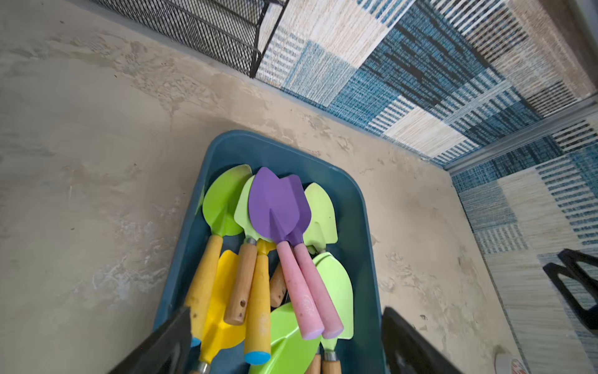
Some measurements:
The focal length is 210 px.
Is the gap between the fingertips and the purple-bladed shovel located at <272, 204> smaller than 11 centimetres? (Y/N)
N.
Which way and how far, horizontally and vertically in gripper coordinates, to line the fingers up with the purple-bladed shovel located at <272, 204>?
Left: 2.5 centimetres and down: 7.8 centimetres.
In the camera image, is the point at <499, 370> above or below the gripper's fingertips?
Below.
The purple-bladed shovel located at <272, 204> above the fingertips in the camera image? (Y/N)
Y.
